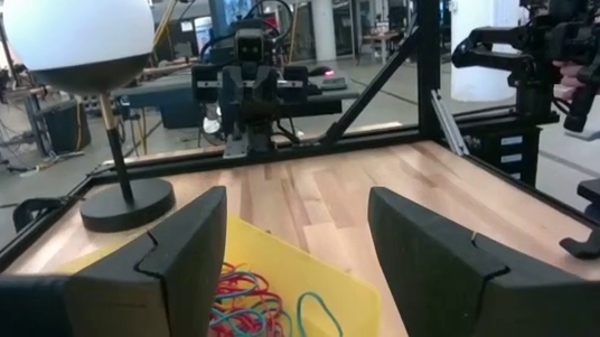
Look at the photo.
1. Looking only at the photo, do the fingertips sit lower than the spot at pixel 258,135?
yes
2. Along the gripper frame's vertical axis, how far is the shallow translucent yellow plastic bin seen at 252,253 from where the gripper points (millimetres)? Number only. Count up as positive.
-163
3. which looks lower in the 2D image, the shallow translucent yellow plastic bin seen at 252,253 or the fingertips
the shallow translucent yellow plastic bin seen at 252,253
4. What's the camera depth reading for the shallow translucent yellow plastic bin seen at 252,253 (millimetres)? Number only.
343
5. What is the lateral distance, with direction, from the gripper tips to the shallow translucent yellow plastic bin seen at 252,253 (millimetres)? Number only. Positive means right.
-24
